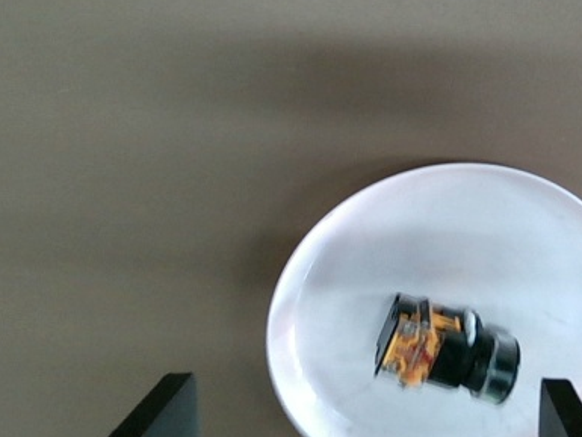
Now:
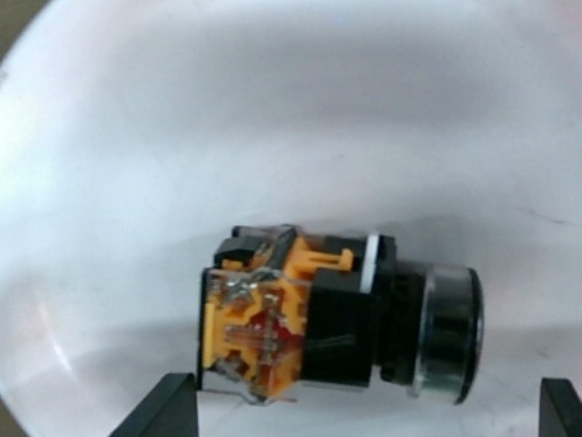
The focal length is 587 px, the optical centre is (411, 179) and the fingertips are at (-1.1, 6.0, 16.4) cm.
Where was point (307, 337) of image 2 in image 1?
[435, 359]
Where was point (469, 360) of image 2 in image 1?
[510, 386]
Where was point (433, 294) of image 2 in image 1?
[498, 349]
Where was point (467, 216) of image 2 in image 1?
[515, 310]
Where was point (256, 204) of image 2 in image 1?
[409, 284]
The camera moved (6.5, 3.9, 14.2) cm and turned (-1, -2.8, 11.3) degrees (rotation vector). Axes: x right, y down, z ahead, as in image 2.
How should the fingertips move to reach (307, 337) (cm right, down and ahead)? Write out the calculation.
In image 1: (435, 359)
Lens distortion: small
Corrected for the turn = (435, 359) rotated by (1, 2.8, -11.3) degrees = (497, 338)
Shift in x = 497 - 307 = 190 px
Pixels from centre = 497 - 411 = 86 px
Depth = (focal length * move right - pixels from centre * move ahead) / shift = (587 * 6.5 - 86 * 14.2) / 190 = (3815.5 - 1221.2) / 190 = 2594.3 / 190 = 13.7 cm
Right of the camera = (x - centre x) * depth / focal length = (307 - 411) * 13.7 / 587 = -2.4 cm
Down from the camera = (y - centre y) * depth / focal length = (337 - 179) * 13.7 / 587 = 3.7 cm
From the fingertips = (right, down, depth) - fingertips = (-2.4, 3.7, 13.7) - (-1.1, 6.0, 16.4) = (-1.3, -2.3, -2.7) cm
Between the fingers? no
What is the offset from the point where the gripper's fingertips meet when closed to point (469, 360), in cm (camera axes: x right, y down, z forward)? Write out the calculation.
In image 1: (510, 386)
Lens distortion: small
Corrected for the turn = (510, 386) rotated by (1, 2.8, -11.3) degrees = (577, 351)
Shift in x = 577 - 469 = 108 px
Pixels from centre = 577 - 411 = 166 px
Depth = (focal length * move right - pixels from centre * move ahead) / shift = (587 * 6.5 - 166 * 14.2) / 108 = (3815.5 - 2357.2) / 108 = 1458.3 / 108 = 13.5 cm
Right of the camera = (x - centre x) * depth / focal length = (469 - 411) * 13.5 / 587 = 1.3 cm
Down from the camera = (y - centre y) * depth / focal length = (360 - 179) * 13.5 / 587 = 4.2 cm
From the fingertips = (right, down, depth) - fingertips = (1.3, 4.2, 13.5) - (-1.1, 6.0, 16.4) = (2.4, -1.8, -2.9) cm
Between the fingers? no
